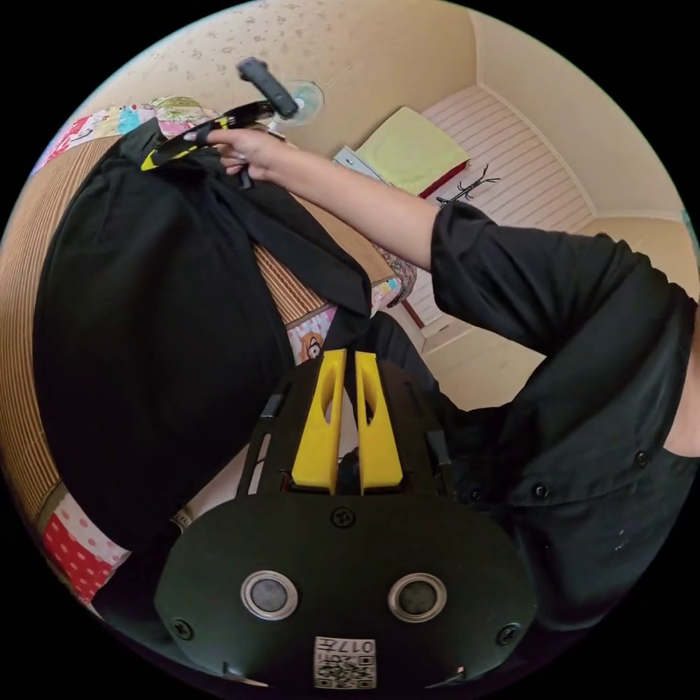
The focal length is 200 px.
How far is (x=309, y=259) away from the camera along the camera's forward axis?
1.343ft

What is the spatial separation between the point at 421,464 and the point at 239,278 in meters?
0.321

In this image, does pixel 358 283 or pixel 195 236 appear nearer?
pixel 195 236

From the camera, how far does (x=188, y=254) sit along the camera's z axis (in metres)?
0.214

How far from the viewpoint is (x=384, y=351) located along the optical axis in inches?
21.52

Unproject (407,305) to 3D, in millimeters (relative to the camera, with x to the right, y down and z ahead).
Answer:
(811, -784, 2925)

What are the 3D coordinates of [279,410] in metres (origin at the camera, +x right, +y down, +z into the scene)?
(-0.032, 0.023, 0.085)

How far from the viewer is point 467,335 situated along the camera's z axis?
5.658ft

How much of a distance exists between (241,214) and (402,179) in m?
2.358

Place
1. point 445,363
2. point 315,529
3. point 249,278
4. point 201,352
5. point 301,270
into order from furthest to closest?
1. point 445,363
2. point 301,270
3. point 249,278
4. point 201,352
5. point 315,529

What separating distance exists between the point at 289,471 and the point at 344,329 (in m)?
0.358

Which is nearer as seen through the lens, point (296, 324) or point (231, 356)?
point (231, 356)

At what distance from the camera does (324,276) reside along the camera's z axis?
1.376ft

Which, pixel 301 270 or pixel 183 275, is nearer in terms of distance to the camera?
pixel 183 275

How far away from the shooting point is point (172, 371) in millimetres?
163

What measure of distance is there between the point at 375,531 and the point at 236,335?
0.250 metres

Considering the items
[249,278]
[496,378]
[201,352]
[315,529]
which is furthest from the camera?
[496,378]

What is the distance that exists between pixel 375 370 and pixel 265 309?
0.745 ft

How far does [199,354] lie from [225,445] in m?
0.108

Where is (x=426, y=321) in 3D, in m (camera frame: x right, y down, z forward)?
(1.112, -0.551, 2.926)

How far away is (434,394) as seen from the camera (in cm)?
49.8

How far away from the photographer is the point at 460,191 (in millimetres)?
1736

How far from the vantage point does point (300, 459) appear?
6.6cm
